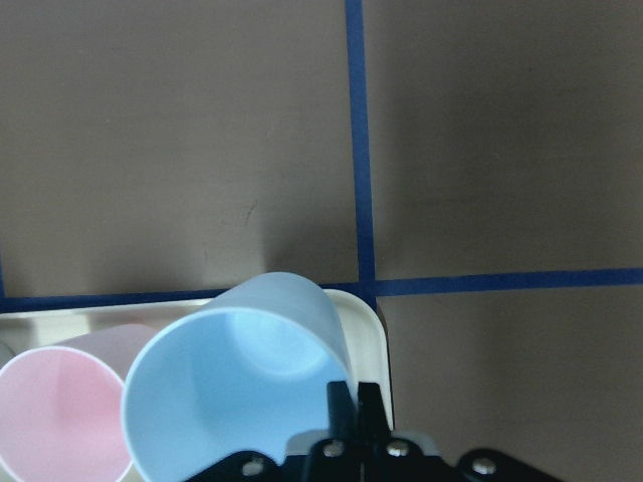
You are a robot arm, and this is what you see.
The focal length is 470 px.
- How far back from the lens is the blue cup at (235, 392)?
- 20.6 cm
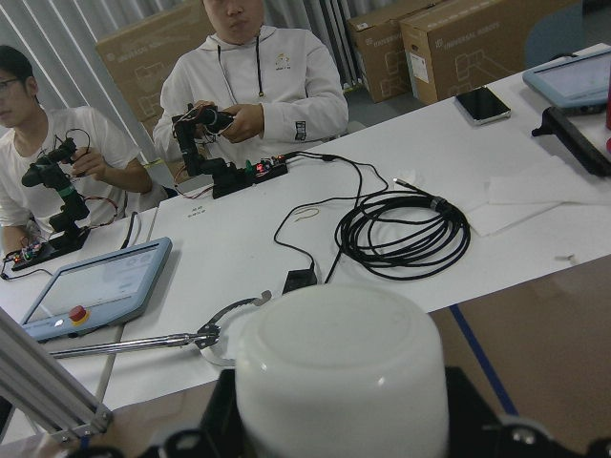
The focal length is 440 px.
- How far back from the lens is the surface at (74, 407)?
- 52.1 cm
